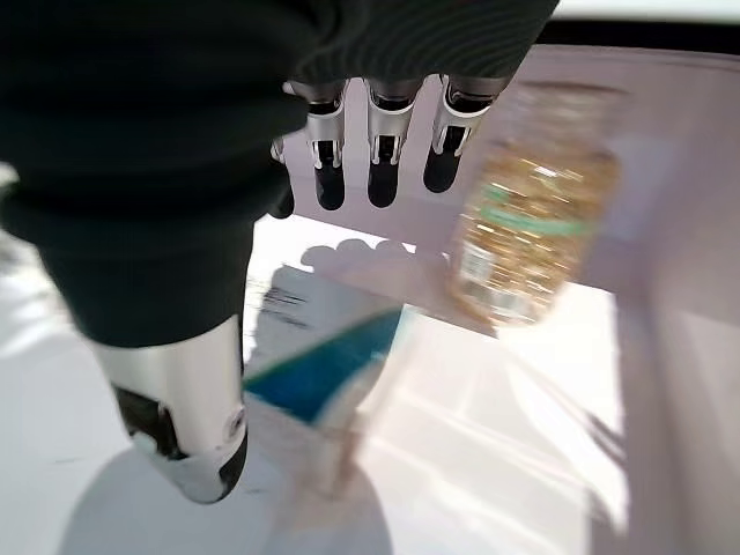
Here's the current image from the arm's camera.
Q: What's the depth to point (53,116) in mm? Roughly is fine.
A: 41mm or so.
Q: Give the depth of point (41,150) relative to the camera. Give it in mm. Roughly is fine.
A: Close to 42mm.
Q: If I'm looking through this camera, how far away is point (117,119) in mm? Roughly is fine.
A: It's roughly 42mm from the lens.
